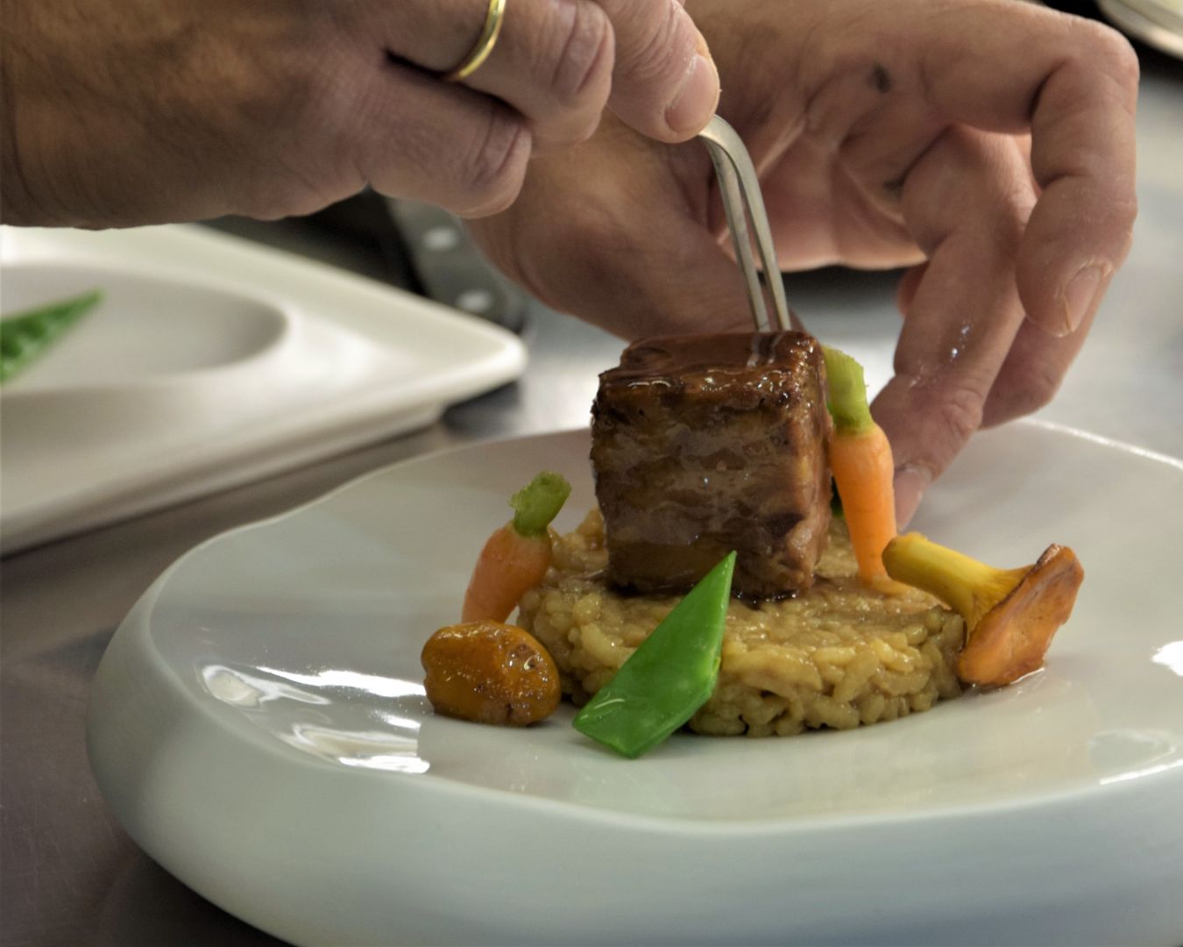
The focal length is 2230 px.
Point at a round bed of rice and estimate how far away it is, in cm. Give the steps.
Position in the image: (760, 645)
Edge pixels: (522, 613), (952, 666)
Apparent size = √((952 − 522)² + (666 − 613)²) = 433 px
True size ≈ 7.9 cm
Depth = focal length × true size ÷ apparent size = 2230 × 7.9 ÷ 433 = 40.7 cm
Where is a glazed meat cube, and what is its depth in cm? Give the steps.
Position in the image: (715, 460)
Edge pixels: (686, 588), (729, 335)
Apparent size = √((729 − 686)² + (588 − 335)²) = 257 px
True size ≈ 4.9 cm
Depth = focal length × true size ÷ apparent size = 2230 × 4.9 ÷ 257 = 42.5 cm
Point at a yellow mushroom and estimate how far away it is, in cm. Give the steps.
Position in the image: (993, 604)
Edge pixels: (884, 554), (1054, 630)
Apparent size = √((1054 − 884)² + (630 − 554)²) = 186 px
True size ≈ 3.4 cm
Depth = focal length × true size ÷ apparent size = 2230 × 3.4 ÷ 186 = 40.8 cm
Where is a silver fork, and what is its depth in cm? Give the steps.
Position in the image: (739, 219)
Edge pixels: (717, 117), (778, 328)
Apparent size = √((778 − 717)² + (328 − 117)²) = 220 px
True size ≈ 4.6 cm
Depth = focal length × true size ÷ apparent size = 2230 × 4.6 ÷ 220 = 46.6 cm
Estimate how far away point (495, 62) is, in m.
0.383
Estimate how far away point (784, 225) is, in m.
0.593
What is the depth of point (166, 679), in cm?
38.2
